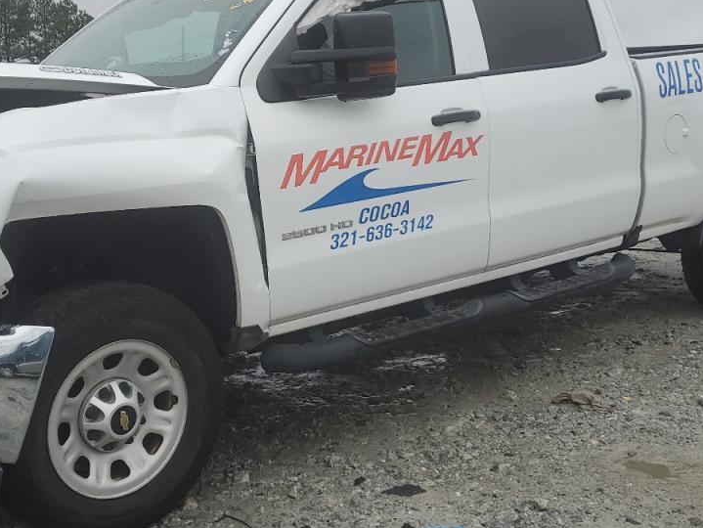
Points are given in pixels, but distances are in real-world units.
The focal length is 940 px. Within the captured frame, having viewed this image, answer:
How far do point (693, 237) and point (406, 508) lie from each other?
9.50 feet

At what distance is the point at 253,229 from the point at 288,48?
0.73 metres

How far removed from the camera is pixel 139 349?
9.81 ft

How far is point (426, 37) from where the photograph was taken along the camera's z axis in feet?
13.1

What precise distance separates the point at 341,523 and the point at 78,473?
92 cm

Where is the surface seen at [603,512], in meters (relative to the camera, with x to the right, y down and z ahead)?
(0.86, 0.86, 3.36)

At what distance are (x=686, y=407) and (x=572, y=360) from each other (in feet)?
2.57

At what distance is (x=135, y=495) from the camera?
304 centimetres

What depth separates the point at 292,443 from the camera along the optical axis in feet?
13.0

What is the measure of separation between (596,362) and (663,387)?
0.46m

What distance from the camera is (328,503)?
3417 mm

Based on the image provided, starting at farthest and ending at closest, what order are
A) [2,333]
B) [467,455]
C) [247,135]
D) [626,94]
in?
[626,94]
[467,455]
[247,135]
[2,333]

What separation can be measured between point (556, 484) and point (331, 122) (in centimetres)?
158

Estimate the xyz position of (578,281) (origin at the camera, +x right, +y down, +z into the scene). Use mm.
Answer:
(1104, 81, 4732)

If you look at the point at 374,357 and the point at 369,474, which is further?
the point at 374,357

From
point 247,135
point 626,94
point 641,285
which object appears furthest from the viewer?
point 641,285

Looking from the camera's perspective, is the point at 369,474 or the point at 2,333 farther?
the point at 369,474

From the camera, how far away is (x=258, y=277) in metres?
3.29

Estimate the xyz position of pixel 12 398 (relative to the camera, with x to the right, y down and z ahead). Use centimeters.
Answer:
(-98, 39, 262)

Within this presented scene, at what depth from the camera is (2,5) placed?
713 centimetres

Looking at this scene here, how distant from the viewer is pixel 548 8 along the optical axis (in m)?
4.59

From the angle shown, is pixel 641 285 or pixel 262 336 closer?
pixel 262 336

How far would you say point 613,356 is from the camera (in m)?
5.13
